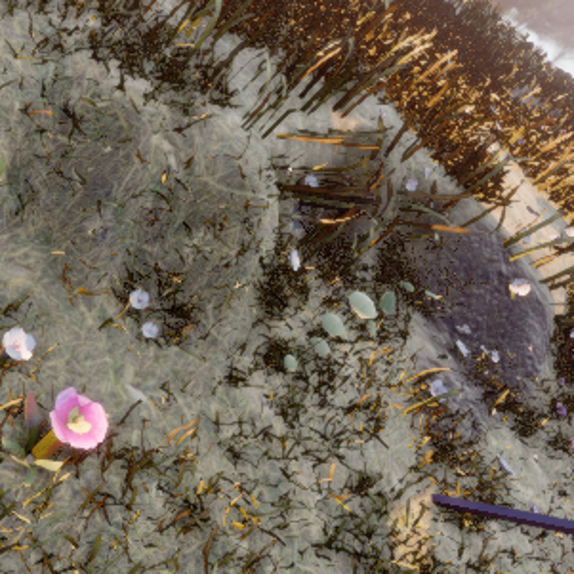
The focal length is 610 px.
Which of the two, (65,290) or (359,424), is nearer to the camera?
(65,290)

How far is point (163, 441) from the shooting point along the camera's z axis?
5056mm

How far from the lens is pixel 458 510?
7.14 meters

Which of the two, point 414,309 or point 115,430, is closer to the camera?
point 115,430

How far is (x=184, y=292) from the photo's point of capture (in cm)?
573

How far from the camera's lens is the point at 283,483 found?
579 centimetres

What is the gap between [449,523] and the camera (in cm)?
722

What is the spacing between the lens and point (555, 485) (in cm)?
939

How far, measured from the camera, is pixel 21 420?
426 cm

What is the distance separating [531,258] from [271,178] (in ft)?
21.4

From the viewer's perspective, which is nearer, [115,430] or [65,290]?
[115,430]

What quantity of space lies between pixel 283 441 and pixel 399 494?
1561mm

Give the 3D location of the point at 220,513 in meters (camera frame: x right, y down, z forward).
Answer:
(-0.57, 1.78, 5.11)

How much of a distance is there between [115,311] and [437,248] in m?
6.30

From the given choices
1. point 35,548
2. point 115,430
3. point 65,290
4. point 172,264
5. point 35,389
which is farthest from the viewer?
point 172,264

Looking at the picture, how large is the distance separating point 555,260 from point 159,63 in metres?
9.04

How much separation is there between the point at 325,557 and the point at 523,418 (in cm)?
517

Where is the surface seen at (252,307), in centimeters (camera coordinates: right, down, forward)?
(-39, 19, 637)

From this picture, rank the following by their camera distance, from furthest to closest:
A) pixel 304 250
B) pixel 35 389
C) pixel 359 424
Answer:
pixel 304 250 > pixel 359 424 > pixel 35 389

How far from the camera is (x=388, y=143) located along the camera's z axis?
9.77 meters

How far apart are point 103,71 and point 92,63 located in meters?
0.14

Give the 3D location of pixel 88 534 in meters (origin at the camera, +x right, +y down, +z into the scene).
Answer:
(-1.37, 1.67, 4.22)

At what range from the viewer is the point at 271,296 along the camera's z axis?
621 cm
